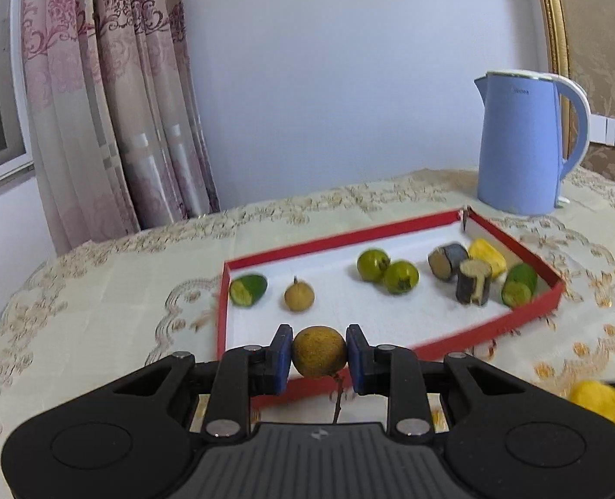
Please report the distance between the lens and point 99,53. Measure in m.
0.639 meters
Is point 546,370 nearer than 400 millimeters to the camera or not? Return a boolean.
true
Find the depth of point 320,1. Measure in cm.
88.6 centimeters
